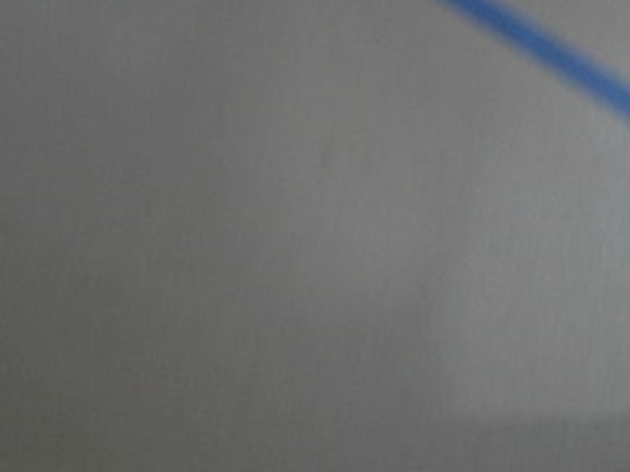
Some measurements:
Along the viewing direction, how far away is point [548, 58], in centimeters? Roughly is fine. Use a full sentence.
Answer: The distance between the lens and point [548, 58] is 24 cm.
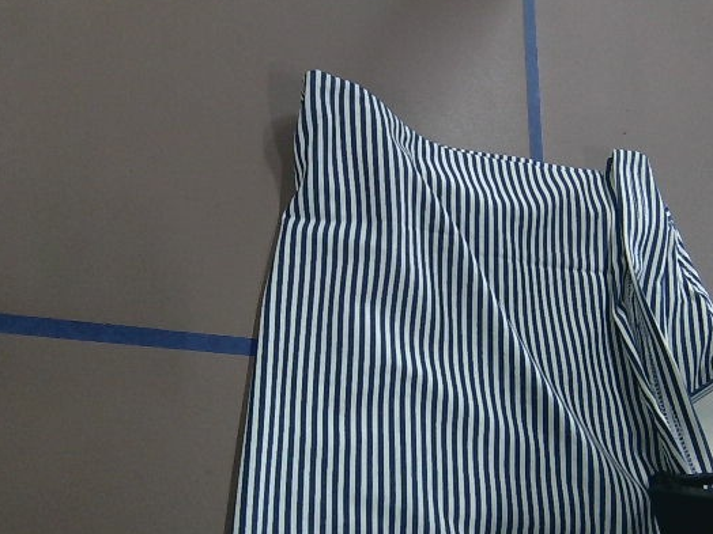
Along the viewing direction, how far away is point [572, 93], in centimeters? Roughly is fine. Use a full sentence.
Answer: The distance between the lens and point [572, 93] is 47 cm.
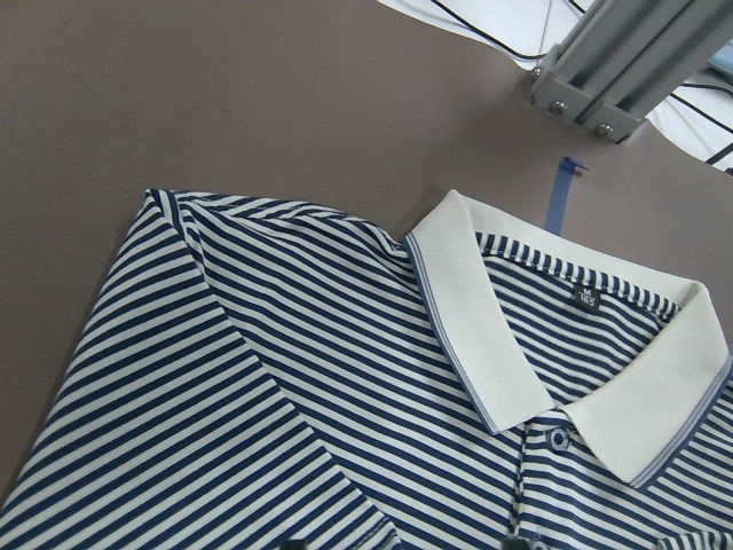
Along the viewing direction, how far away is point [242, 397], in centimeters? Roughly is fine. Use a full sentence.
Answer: The distance between the lens and point [242, 397] is 21 cm.
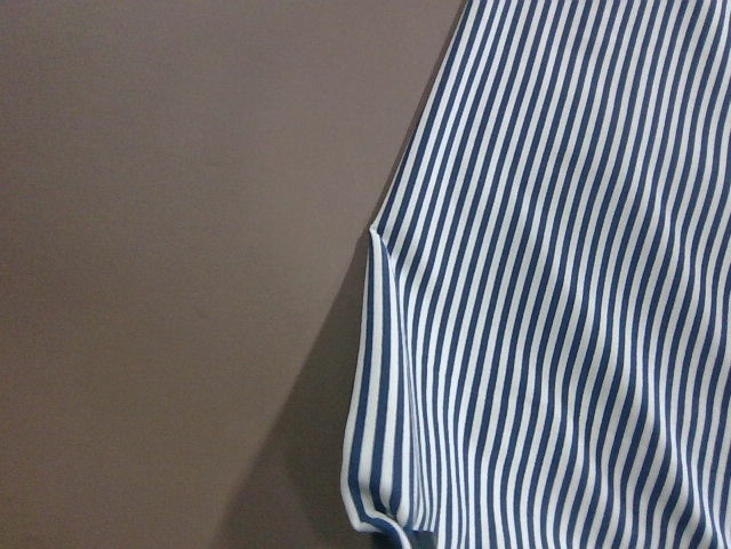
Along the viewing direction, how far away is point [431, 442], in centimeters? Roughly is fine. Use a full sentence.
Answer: The distance between the lens and point [431, 442] is 21 cm.
